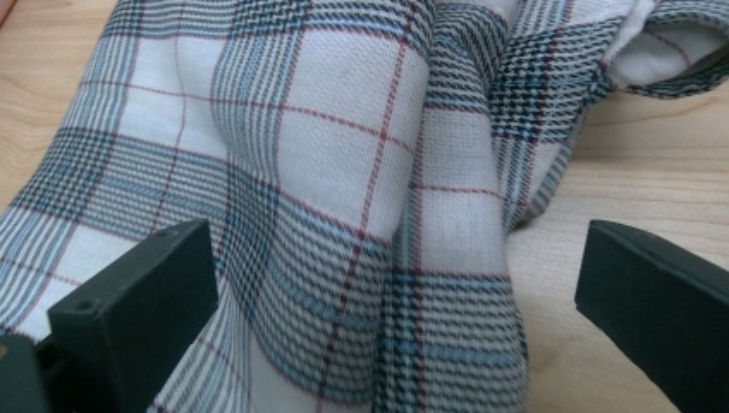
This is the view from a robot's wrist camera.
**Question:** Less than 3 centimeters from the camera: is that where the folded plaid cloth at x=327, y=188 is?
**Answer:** no

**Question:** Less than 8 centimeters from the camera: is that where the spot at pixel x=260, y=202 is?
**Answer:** no

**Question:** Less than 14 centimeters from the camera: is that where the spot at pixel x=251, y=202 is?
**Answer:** yes

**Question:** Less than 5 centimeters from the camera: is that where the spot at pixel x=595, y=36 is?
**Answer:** no

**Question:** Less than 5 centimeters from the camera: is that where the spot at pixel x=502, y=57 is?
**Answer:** no

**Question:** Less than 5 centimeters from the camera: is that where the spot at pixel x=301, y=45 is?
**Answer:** no

